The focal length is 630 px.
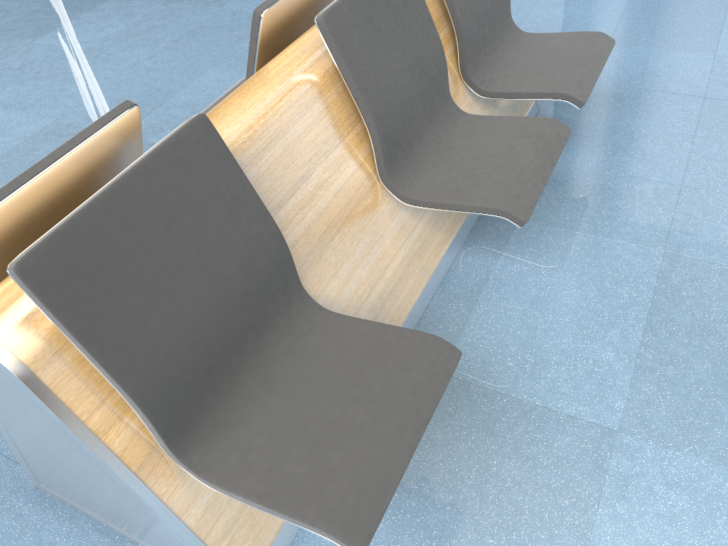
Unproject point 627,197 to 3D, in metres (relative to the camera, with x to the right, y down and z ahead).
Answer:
(0.96, -0.27, 2.30)

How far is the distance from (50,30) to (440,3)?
323 centimetres

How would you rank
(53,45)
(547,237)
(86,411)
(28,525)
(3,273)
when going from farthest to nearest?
(53,45) → (547,237) → (28,525) → (3,273) → (86,411)

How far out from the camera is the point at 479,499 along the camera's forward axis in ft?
5.08

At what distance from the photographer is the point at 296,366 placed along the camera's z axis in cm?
142

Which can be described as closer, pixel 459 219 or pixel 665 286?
pixel 665 286

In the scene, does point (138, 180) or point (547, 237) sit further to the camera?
point (547, 237)

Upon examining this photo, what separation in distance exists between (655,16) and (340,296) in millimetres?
2710

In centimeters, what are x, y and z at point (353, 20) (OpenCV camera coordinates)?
(-3, -66, 165)

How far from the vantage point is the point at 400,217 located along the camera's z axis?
1923 millimetres

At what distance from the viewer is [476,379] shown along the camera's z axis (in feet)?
5.92

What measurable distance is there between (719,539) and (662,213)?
3.84 feet

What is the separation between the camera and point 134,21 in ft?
13.7

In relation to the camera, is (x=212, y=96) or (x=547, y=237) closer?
(x=547, y=237)

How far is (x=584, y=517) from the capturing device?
4.88ft

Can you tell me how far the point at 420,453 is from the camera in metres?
1.65

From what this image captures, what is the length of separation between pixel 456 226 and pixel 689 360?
2.74ft

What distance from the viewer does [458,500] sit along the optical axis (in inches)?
61.0

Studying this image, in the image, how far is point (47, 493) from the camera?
1687mm

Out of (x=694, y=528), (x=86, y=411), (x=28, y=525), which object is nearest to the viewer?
(x=86, y=411)

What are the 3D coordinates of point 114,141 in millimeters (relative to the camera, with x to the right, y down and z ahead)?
(-527, -279, 1334)

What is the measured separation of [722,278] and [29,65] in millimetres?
3884

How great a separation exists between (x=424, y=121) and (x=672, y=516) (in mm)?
1267
